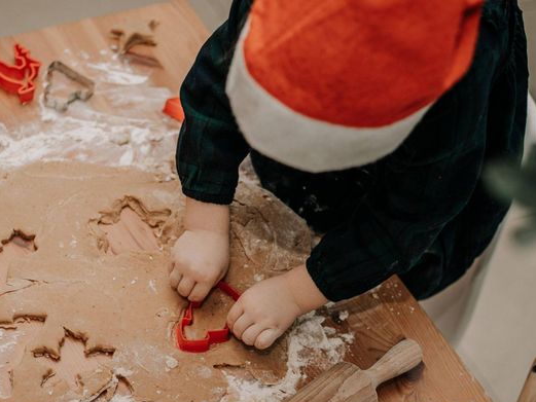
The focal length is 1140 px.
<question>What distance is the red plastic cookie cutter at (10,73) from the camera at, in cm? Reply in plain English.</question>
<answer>The red plastic cookie cutter at (10,73) has a depth from the camera of 143.9 cm.</answer>
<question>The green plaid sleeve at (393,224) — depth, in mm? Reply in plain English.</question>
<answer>The camera sees the green plaid sleeve at (393,224) at a depth of 1221 mm.</answer>
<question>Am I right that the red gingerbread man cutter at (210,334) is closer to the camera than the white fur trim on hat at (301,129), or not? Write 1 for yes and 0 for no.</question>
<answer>0</answer>
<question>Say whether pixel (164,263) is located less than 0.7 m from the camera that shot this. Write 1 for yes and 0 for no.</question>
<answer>0</answer>
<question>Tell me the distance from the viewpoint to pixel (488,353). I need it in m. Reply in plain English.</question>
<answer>The estimated depth of pixel (488,353) from the camera is 1.949 m.</answer>
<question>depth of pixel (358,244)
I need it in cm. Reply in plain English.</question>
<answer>The depth of pixel (358,244) is 123.1 cm.</answer>
